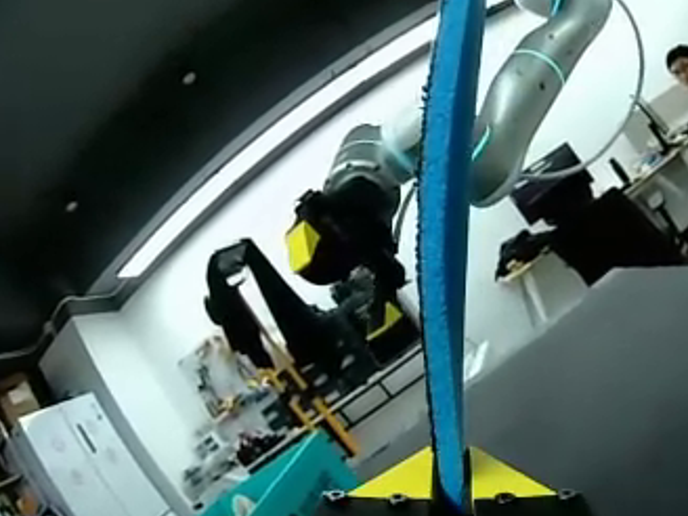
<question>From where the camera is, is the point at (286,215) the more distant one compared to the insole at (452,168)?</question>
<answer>yes</answer>
